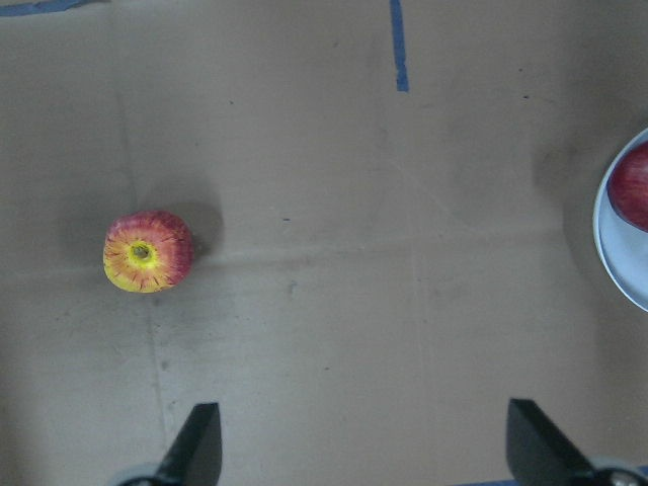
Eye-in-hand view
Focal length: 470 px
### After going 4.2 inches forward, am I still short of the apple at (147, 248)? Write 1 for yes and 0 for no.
1

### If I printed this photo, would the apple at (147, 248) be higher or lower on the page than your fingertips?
higher

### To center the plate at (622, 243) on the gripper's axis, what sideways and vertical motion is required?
10.0 inches to the right; 1.3 inches up

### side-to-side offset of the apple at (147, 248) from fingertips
6.0 inches to the left

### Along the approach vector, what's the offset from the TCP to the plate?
about 10.4 inches

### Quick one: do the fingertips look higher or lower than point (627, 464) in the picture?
higher

